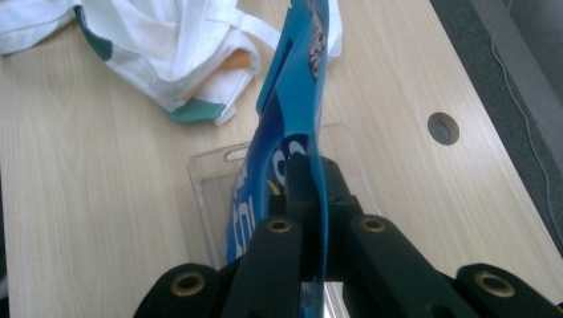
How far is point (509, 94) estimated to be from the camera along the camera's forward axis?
1.32 metres

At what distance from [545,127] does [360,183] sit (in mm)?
1469

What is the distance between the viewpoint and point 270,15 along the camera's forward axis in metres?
0.40

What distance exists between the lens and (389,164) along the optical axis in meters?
0.37

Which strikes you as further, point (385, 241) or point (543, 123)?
point (543, 123)

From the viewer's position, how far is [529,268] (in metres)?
0.36

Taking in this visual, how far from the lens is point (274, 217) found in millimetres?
76

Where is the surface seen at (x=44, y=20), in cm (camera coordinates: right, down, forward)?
(-21.8, -12.8, 26.4)

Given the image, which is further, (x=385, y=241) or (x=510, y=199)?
(x=510, y=199)

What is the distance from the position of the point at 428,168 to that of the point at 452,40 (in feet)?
4.26

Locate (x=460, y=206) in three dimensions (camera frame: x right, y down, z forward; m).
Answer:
(0.230, 0.061, 0.369)

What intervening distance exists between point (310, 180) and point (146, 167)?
0.27 m

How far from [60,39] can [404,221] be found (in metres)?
0.46

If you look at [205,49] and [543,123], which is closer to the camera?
[205,49]

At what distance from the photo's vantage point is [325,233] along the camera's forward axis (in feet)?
0.25

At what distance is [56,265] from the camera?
0.27m

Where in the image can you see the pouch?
(291, 105)

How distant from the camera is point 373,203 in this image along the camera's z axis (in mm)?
349
